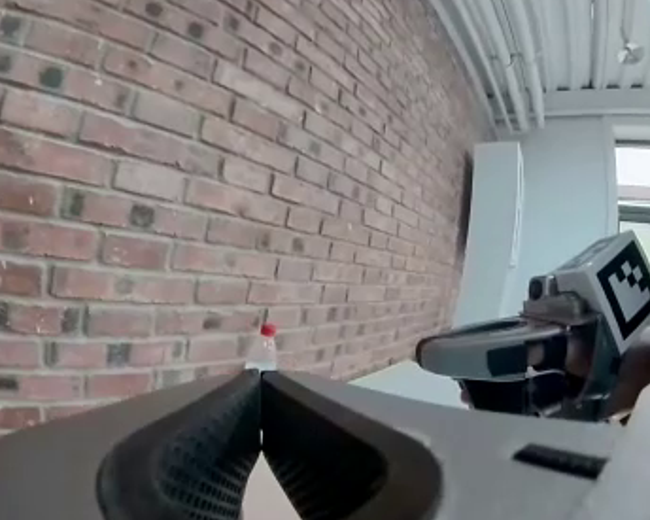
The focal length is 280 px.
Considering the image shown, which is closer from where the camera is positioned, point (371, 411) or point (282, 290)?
point (371, 411)

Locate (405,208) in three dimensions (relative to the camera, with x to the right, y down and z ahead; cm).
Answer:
(30.9, -19.0, 109.5)

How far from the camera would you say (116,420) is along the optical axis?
0.062 metres

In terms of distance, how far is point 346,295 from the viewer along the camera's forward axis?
2.848ft

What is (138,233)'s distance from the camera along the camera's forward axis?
387mm

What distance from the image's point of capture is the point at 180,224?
0.440 metres

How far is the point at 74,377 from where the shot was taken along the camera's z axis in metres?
0.331

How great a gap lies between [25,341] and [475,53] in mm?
2608

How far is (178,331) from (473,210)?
5.544 ft

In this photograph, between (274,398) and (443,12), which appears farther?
(443,12)

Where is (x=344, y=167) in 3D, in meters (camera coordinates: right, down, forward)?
(0.060, -0.253, 0.770)

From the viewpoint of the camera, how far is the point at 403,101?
1.005m

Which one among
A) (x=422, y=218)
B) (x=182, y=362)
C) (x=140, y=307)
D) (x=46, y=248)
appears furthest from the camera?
(x=422, y=218)

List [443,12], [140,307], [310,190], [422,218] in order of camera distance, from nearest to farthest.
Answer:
1. [140,307]
2. [310,190]
3. [422,218]
4. [443,12]

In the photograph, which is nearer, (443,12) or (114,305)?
(114,305)

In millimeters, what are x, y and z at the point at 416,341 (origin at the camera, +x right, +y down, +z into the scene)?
(459, 400, 1423)

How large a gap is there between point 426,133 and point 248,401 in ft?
4.389

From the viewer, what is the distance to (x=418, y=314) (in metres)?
1.381

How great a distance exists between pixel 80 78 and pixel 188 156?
0.216m

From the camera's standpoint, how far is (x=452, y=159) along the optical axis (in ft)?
4.971

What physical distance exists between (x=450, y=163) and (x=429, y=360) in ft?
5.075

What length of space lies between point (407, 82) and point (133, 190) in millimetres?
1088

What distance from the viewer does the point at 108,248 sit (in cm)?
35.3
